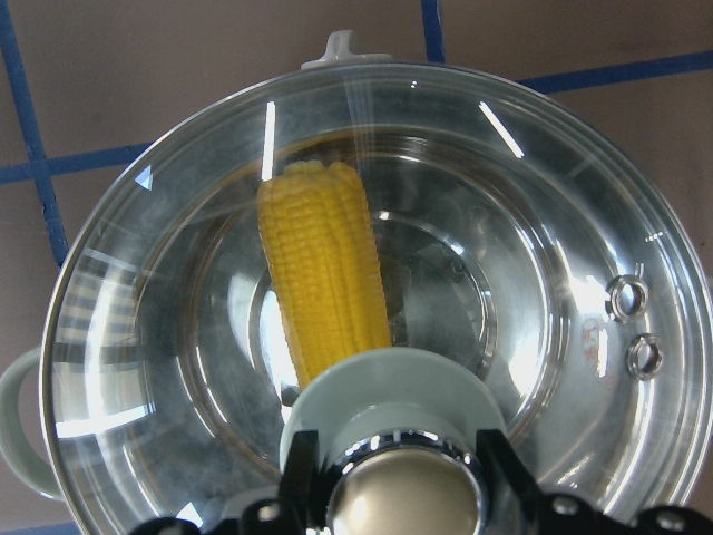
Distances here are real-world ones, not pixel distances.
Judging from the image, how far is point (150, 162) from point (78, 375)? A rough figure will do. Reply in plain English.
The direct distance between point (150, 162) and point (78, 375) works out to 85 millimeters.
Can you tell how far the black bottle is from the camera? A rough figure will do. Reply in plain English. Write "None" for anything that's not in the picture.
None
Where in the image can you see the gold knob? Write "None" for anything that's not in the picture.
(408, 496)
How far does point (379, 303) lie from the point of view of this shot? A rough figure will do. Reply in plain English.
Looking through the camera, point (379, 303) is about 235 millimeters away.
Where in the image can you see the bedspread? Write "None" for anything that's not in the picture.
None
